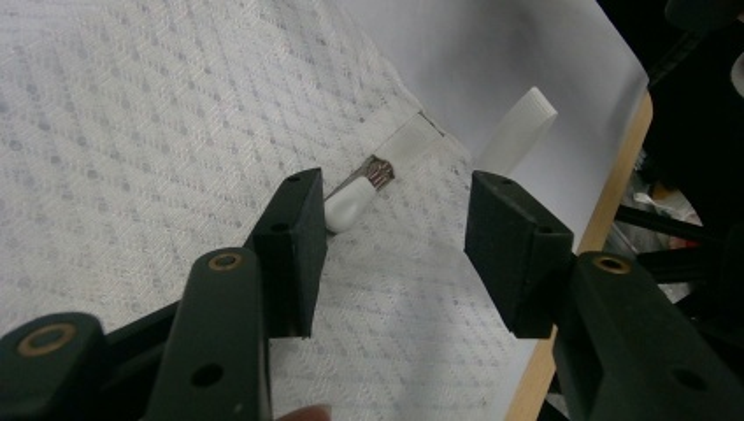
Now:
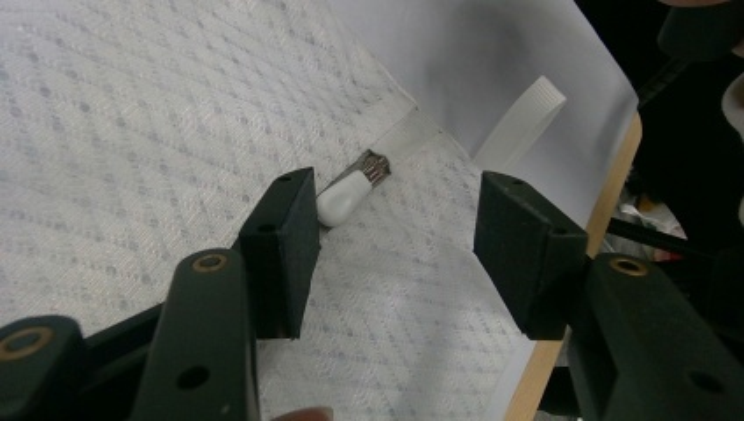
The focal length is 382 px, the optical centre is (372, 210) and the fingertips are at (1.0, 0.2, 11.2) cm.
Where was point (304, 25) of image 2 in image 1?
[315, 26]
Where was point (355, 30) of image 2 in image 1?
[364, 30]
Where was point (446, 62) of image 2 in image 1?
[454, 60]
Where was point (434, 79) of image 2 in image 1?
[443, 79]
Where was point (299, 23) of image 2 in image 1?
[310, 24]
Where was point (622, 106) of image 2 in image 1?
[633, 85]
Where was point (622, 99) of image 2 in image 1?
[633, 78]
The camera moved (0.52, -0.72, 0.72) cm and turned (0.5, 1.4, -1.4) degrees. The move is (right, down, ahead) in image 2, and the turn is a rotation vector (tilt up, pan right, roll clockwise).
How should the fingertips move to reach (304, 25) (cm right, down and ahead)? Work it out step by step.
Match in image 1: (315, 26)
Lens distortion: small
Corrected for the turn = (315, 26) rotated by (-0.5, -1.4, 1.4) degrees = (310, 28)
Shift in x = 310 - 304 = 6 px, too small to triangulate
Estimated depth: about 13.8 cm
Right of the camera = (x - centre x) * depth / focal length = (304 - 372) * 13.8 / 382 = -2.5 cm
Down from the camera = (y - centre y) * depth / focal length = (25 - 210) * 13.8 / 382 = -6.7 cm
Offset = (right, down, depth) - fingertips = (-2.5, -6.7, 13.8) - (1.0, 0.2, 11.2) = (-3.5, -6.9, 2.6) cm
Between the fingers? no
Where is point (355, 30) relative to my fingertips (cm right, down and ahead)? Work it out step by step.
Match in image 1: (364, 30)
Lens distortion: small
Corrected for the turn = (364, 30) rotated by (-0.5, -1.4, 1.4) degrees = (359, 34)
Shift in x = 359 - 355 = 4 px, too small to triangulate
Estimated depth: about 14.8 cm
Right of the camera = (x - centre x) * depth / focal length = (355 - 372) * 14.8 / 382 = -0.7 cm
Down from the camera = (y - centre y) * depth / focal length = (30 - 210) * 14.8 / 382 = -7.0 cm
Offset = (right, down, depth) - fingertips = (-0.7, -7.0, 14.8) - (1.0, 0.2, 11.2) = (-1.7, -7.2, 3.6) cm
Between the fingers? no
